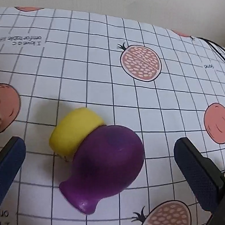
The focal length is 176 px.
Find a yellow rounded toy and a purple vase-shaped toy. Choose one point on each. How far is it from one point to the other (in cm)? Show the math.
Yellow rounded toy: at (75, 130), depth ≈ 11.9 cm
Purple vase-shaped toy: at (106, 161), depth ≈ 10.2 cm
Gap in the image plane ≈ 2.6 cm
Depth gap = 11.9 - 10.2 = 1.7 cm
Straight-line distance = √(gap in the image plane² + depth gap²) = √(2.6² + 1.7²) = 3.1 cm
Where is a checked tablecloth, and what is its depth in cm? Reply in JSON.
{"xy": [87, 63], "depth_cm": 21.8}
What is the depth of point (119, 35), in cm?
26.5
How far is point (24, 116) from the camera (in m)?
0.162
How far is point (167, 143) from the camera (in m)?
0.175
